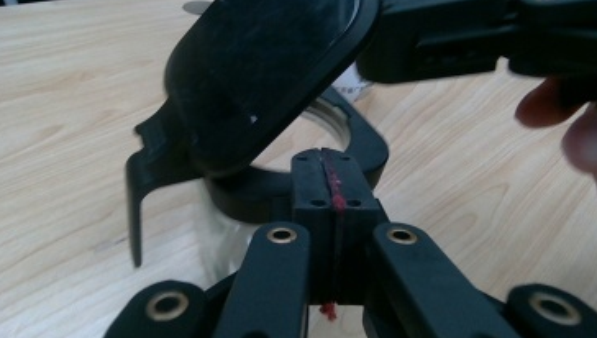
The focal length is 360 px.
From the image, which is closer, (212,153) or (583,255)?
(212,153)

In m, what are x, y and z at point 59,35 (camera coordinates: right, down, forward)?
(-0.233, -0.130, 0.333)

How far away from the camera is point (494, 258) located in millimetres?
215

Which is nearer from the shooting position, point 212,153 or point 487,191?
point 212,153

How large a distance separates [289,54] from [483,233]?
188 mm

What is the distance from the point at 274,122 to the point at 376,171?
0.151ft

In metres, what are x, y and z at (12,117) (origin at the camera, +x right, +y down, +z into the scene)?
(-0.203, -0.037, 0.243)

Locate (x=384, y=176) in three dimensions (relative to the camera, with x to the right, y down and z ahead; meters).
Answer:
(0.060, 0.005, 0.253)

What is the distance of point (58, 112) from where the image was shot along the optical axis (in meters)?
0.254

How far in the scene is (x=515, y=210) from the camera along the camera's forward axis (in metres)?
0.246

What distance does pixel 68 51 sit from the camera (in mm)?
315

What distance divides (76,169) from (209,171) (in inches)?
6.10

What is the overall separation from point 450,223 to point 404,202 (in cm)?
3.1

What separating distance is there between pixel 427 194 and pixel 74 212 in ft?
0.721

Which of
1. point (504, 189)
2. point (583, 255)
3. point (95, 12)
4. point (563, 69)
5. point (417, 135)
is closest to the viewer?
point (563, 69)

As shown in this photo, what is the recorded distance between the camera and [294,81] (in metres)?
0.098

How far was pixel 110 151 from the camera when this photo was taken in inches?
9.17

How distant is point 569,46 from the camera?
8.3 cm

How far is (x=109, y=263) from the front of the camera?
178mm

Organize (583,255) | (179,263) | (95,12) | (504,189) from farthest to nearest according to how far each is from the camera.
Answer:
1. (95,12)
2. (504,189)
3. (583,255)
4. (179,263)

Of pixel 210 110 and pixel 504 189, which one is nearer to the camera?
pixel 210 110

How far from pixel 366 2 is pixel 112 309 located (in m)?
0.166

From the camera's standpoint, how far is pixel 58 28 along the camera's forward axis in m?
0.341
